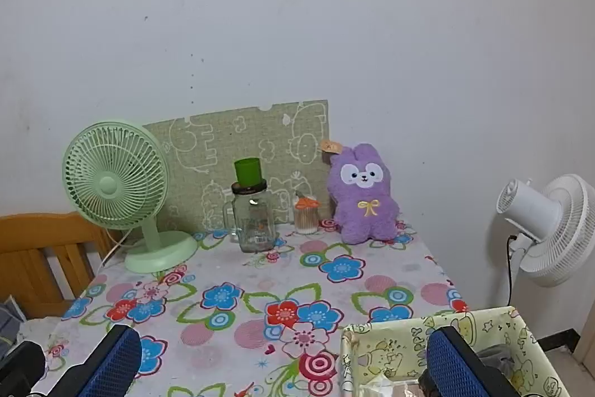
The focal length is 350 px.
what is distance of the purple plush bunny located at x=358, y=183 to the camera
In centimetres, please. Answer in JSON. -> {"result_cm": 68.9}
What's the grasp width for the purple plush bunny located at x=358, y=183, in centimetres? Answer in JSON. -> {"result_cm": 11.5}
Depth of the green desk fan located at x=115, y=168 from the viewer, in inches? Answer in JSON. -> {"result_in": 21.6}
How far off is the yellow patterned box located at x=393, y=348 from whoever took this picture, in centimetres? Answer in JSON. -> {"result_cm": 32.9}
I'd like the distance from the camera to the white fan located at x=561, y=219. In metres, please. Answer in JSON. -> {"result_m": 0.605}
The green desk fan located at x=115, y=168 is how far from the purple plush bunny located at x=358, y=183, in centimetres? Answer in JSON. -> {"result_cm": 46.8}
